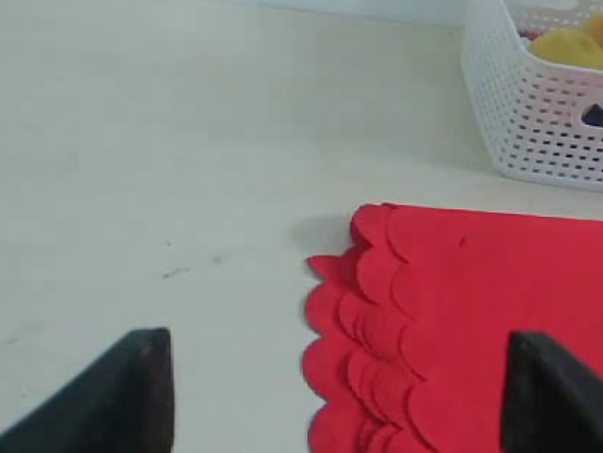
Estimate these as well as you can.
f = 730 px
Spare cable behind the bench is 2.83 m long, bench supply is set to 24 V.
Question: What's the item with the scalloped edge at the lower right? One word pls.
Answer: Cloth

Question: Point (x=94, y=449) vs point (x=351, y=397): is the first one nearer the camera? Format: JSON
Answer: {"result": true}

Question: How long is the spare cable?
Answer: The spare cable is 2.83 m long.

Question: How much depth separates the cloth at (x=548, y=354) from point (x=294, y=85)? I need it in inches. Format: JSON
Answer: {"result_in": 17.5}

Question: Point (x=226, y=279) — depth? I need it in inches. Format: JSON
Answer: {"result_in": 14.9}

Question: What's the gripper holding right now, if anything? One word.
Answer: Nothing

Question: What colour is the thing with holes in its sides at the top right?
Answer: White

